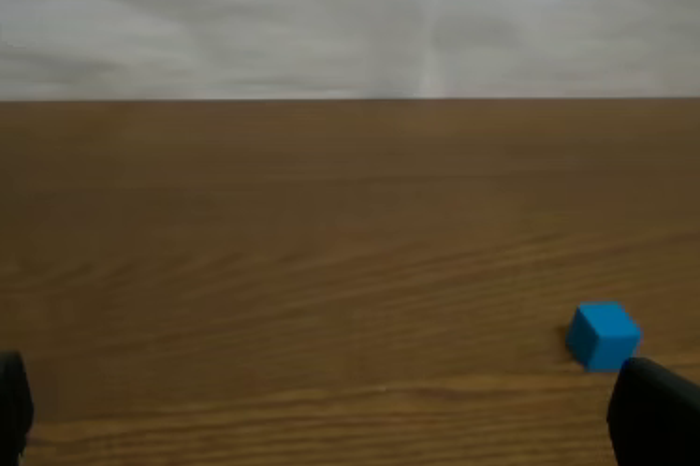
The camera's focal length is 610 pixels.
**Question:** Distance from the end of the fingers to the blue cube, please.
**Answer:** 28.8 cm

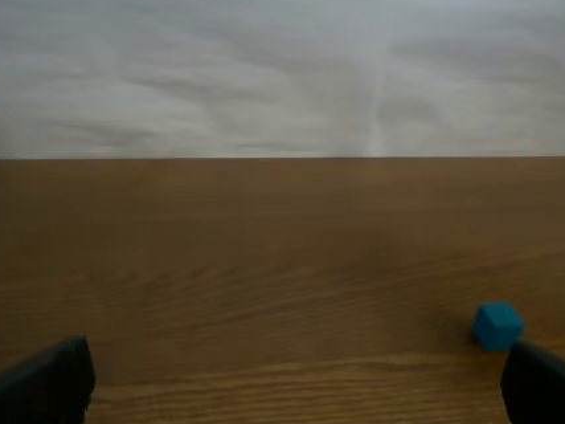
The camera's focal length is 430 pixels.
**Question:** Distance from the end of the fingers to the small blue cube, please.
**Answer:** 28.9 cm

